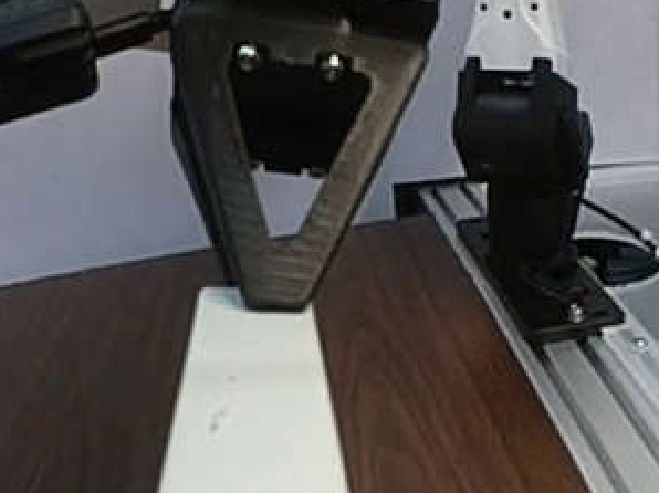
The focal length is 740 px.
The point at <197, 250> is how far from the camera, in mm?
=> 677 millimetres.
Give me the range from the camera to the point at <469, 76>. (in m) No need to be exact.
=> 0.47 metres.
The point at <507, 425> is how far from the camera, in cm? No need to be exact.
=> 38 centimetres.
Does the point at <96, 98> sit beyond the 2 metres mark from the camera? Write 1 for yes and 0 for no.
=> 0
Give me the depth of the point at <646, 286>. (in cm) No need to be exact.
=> 51 centimetres.
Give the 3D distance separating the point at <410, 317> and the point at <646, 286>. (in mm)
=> 175 millimetres.
